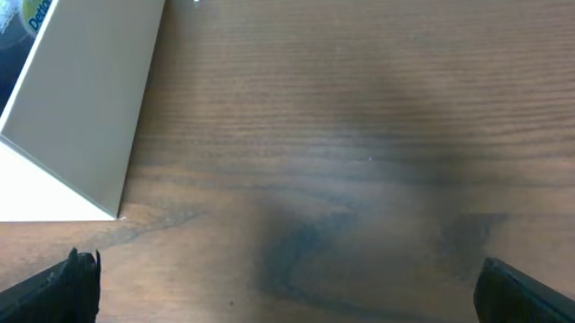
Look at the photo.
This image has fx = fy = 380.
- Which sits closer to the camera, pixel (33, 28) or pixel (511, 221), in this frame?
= pixel (33, 28)
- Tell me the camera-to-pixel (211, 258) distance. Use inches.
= 7.8
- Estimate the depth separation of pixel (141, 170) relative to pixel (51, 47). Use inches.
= 2.8
